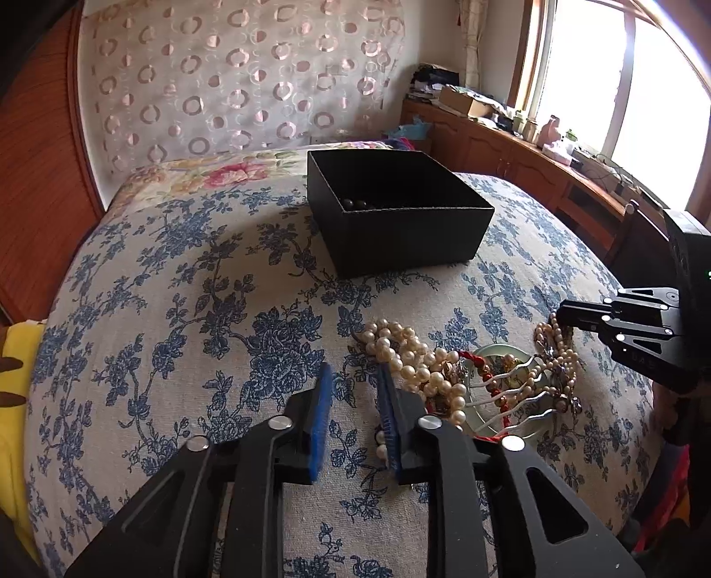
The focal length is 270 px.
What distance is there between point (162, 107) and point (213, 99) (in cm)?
38.2

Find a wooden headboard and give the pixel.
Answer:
(40, 178)

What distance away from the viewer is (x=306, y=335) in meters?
0.165

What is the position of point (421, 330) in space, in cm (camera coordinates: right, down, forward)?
(4.4, 1.8, 17.6)

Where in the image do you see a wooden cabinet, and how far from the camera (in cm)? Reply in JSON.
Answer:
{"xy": [510, 146], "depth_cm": 112.8}

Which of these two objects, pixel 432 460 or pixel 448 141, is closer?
pixel 432 460

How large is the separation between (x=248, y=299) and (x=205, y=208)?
0.159 metres

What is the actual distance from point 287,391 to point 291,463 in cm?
7.8

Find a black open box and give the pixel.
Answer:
(395, 208)

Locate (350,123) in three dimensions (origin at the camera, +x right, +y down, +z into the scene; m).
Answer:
(-0.037, -1.381, 1.783)

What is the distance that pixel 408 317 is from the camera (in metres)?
0.183

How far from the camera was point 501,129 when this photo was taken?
1.293 m

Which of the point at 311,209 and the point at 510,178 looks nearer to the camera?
the point at 311,209

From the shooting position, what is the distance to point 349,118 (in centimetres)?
174.5

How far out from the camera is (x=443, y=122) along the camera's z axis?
1.513 m

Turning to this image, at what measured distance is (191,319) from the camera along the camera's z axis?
16.4 centimetres

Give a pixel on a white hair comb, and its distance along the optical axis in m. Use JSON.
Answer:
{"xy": [520, 391], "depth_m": 0.143}

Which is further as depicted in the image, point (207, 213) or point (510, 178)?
point (510, 178)

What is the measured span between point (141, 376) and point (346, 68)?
2174 millimetres

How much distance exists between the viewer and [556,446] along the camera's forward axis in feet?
0.398

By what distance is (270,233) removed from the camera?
232 millimetres
